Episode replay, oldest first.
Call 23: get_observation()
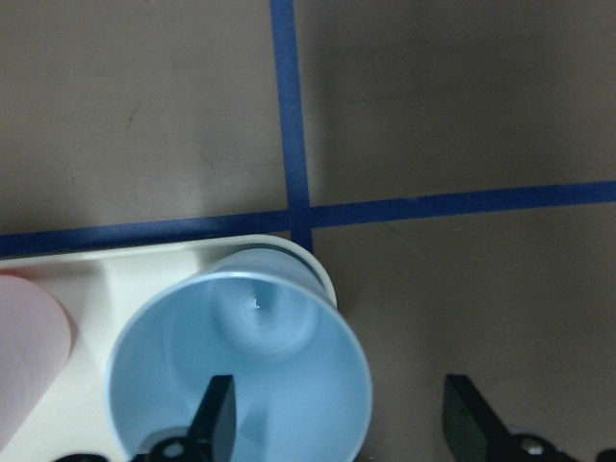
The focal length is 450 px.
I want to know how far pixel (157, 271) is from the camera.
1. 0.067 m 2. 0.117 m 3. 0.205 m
3
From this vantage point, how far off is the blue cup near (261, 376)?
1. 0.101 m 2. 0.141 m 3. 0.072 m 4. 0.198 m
4
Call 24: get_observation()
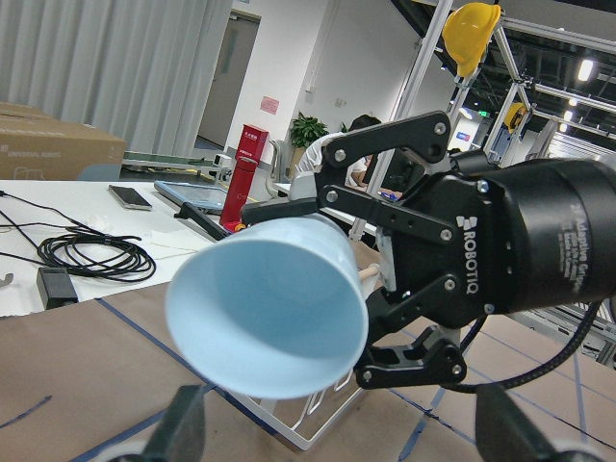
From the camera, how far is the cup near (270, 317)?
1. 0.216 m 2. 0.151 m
1
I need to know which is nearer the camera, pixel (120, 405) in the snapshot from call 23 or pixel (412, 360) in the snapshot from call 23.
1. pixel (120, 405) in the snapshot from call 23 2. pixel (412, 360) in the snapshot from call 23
1
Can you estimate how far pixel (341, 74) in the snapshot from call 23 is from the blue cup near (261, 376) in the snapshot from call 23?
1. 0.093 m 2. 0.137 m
2
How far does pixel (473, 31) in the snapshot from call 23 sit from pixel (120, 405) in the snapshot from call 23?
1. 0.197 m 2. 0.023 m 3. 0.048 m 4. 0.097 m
1
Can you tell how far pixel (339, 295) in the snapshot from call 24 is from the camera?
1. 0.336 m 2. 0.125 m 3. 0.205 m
3
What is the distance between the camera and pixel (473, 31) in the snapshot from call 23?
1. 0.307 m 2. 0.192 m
2
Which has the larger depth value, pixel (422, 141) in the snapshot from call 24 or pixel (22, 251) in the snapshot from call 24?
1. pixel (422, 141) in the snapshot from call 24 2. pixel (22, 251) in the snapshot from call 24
2
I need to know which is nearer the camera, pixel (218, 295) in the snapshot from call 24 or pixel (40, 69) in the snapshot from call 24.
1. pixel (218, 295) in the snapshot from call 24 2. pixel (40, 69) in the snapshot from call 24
1
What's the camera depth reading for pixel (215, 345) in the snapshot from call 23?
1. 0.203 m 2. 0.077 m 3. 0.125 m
1
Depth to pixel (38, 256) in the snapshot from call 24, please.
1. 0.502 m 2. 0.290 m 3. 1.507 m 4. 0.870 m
4
